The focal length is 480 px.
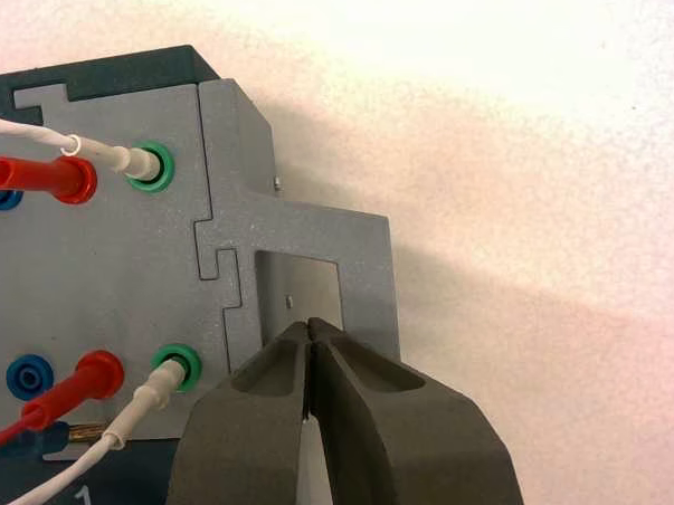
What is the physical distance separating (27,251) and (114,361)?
3.7 cm

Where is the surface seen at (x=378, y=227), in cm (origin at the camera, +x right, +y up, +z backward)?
(0.9, 0.6, -11.1)

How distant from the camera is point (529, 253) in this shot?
0.156 meters

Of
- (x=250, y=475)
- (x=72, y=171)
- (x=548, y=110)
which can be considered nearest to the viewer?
(x=250, y=475)

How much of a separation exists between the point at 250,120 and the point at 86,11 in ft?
0.275

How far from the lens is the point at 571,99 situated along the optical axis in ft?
0.497

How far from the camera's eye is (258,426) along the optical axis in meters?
0.074

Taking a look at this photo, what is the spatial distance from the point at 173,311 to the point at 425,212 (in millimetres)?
84

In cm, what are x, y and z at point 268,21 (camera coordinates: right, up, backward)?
(-2.2, 7.4, -14.9)

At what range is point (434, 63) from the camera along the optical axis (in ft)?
0.494

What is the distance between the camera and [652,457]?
162mm

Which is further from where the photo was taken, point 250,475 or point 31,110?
point 31,110

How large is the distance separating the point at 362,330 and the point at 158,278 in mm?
52

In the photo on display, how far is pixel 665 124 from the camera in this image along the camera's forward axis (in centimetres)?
15.3

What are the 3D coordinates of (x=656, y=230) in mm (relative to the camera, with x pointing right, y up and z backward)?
(96, 7, -155)

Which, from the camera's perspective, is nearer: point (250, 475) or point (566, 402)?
point (250, 475)

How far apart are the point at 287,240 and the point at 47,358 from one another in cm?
7.2

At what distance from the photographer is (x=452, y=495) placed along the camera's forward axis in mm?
72

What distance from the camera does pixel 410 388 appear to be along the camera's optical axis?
93 millimetres

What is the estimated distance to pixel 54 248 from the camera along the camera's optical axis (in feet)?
0.374

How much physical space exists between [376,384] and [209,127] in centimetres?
6.7

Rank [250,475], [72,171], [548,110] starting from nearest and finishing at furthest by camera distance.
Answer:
[250,475], [72,171], [548,110]

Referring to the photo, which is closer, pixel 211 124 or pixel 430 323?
pixel 211 124
